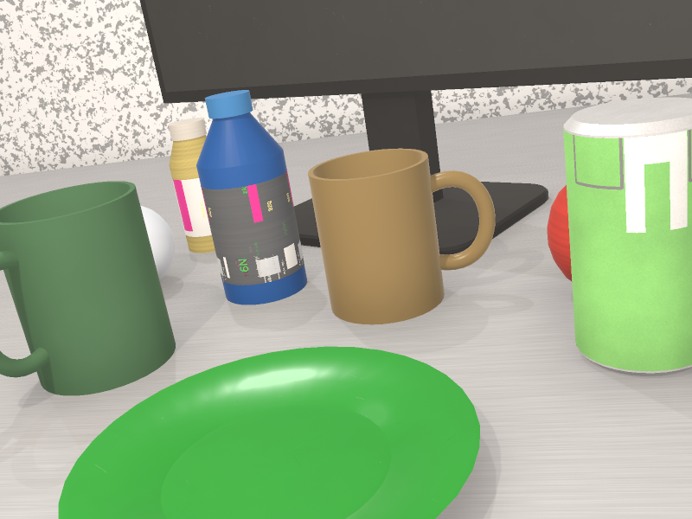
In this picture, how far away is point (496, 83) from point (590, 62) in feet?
0.24

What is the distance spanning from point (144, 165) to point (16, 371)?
2.366 feet

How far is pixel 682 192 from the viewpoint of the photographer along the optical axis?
12.78 inches

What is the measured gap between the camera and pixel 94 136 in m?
1.15

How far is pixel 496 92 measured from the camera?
3.354 ft

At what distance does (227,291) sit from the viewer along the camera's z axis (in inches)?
21.03

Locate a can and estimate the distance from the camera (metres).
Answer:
[631,233], 0.334 metres

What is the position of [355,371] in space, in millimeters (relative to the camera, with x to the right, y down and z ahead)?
(5, 57, 383)

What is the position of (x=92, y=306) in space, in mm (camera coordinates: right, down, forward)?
(-141, 26, 417)

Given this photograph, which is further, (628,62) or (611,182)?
(628,62)

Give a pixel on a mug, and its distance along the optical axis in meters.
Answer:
(388, 233), 0.441 meters

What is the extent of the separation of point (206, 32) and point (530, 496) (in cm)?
57.2

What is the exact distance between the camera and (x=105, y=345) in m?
0.43

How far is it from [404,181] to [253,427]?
0.543ft

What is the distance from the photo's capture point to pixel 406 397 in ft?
1.16

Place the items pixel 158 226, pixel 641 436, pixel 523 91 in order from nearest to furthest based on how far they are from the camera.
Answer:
pixel 641 436, pixel 158 226, pixel 523 91

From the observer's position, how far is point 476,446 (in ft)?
0.99

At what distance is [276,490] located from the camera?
0.31 m

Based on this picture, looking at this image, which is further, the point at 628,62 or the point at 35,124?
the point at 35,124
